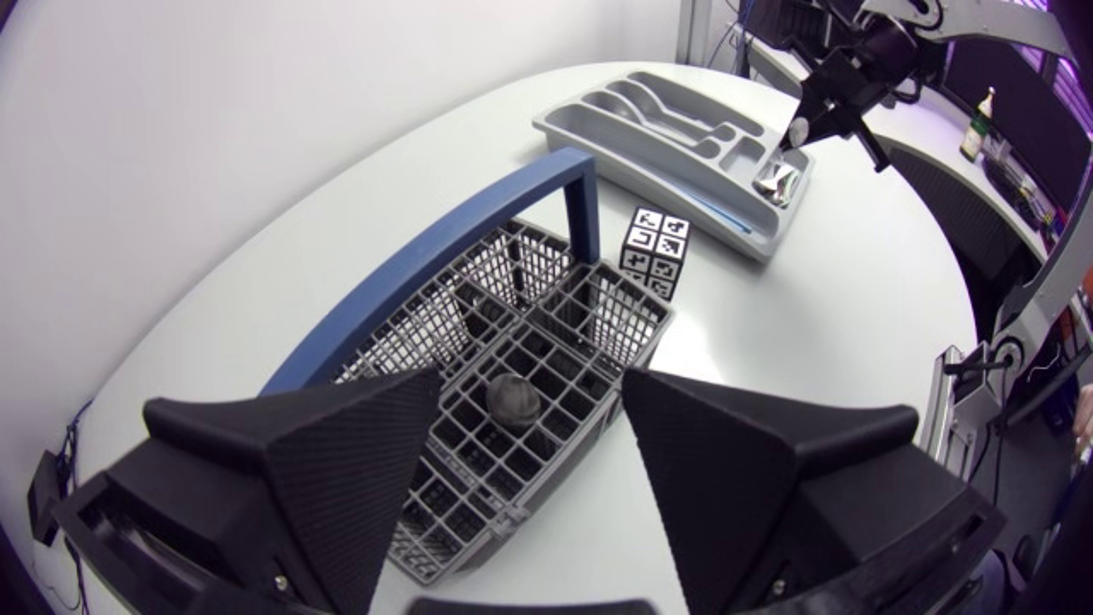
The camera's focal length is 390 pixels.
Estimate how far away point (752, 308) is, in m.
0.36
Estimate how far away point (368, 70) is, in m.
0.53
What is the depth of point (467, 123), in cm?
63.1
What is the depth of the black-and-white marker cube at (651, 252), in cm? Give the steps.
True span: about 5.7 cm
Endpoints: (623, 244), (682, 262)
Span in pixels = sqrt((682 - 623)^2 + (262 - 244)^2) = 62 px
Distance = focal length * true span / span in pixels = 390 * 5.7 / 62 = 35.9 cm
